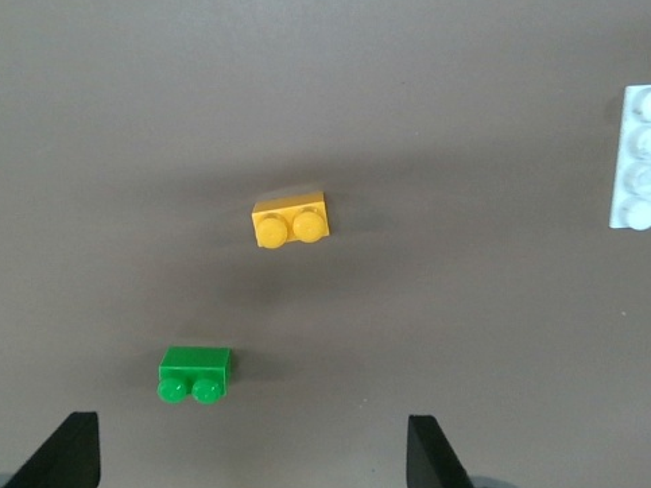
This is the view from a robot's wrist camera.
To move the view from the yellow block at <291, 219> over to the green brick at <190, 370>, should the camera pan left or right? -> left
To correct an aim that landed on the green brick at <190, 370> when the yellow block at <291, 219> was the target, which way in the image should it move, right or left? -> right
